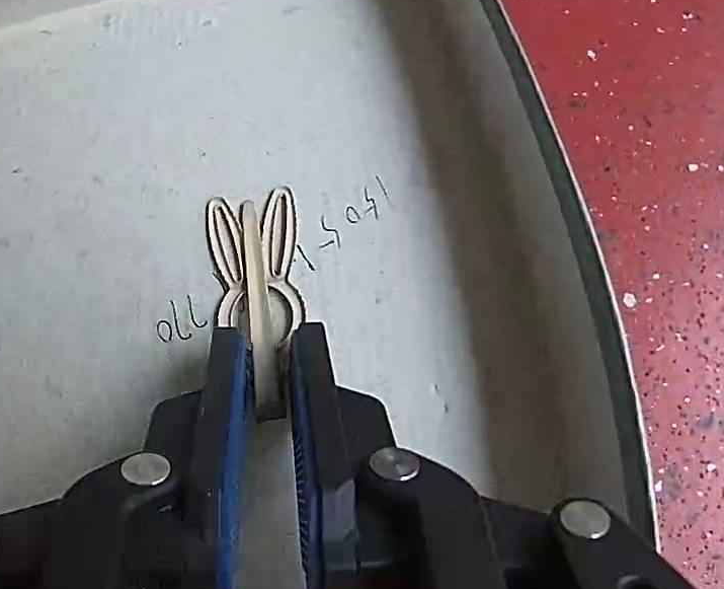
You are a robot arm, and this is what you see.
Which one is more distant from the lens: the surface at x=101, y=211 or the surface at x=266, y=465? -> the surface at x=101, y=211
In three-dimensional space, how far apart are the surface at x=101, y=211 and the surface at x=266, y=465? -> 0.078 m
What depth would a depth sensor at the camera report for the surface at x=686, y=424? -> 0.131 m
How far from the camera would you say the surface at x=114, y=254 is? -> 0.146 m
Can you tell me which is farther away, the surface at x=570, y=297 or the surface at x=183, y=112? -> the surface at x=183, y=112
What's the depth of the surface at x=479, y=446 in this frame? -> 0.128 m
